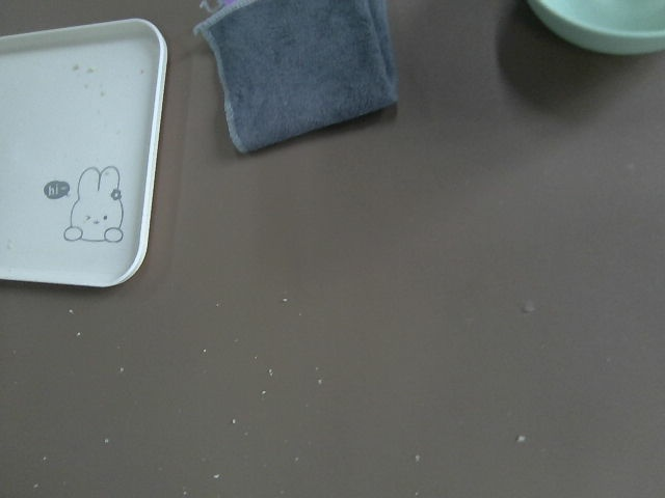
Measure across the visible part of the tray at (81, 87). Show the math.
Physical span ≈ 22.4 cm
Edges: (83, 26), (83, 284)
Span in the image = 284 − 26 = 258 px
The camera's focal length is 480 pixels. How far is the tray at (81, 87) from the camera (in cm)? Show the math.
Distance from the camera = focal length × physical span / span in the image = 480 × 22.4 / 258 = 41.7 cm
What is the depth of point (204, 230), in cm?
36.3
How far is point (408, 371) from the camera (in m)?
0.304
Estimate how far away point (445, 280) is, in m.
0.304
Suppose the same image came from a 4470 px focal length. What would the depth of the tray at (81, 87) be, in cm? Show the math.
Distance from the camera = focal length × physical span / span in the image = 4470 × 22.4 / 258 = 388.1 cm
